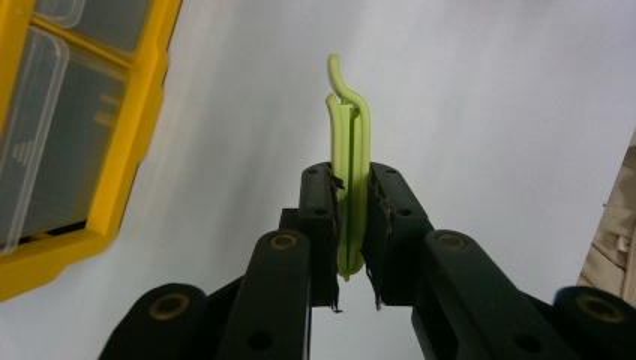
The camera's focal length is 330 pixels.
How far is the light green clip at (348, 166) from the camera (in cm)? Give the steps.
True size ≈ 1.1 cm
Edge pixels: (334, 167), (370, 165)
Apparent size = √((370 - 334)² + (167 - 165)²) = 36 px
Depth = focal length × true size / apparent size = 330 × 1.1 / 36 = 10.1 cm
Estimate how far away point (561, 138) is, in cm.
24.1
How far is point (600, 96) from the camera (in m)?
0.24
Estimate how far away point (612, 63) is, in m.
0.24
